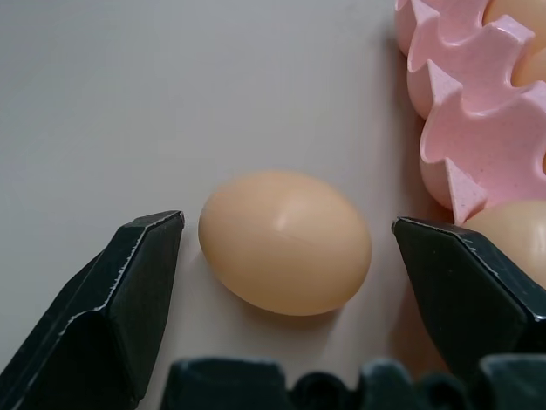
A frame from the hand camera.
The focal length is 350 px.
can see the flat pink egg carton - Y
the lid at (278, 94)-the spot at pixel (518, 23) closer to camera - not in frame
